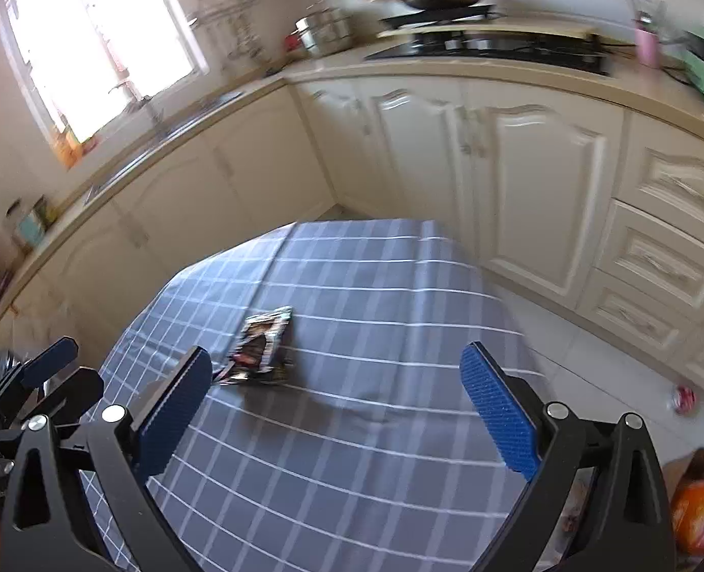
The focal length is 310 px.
Of the point at <417, 245> and the point at <504, 230>, the one farther from the camera is the point at <504, 230>.
The real-world distance between the point at <227, 114> and the point at <550, 329> is approximately 1416mm.
The point at <504, 230> lies at a distance from the point at <417, 245> of about 674mm.
The depth of the point at <543, 187> is 658mm.
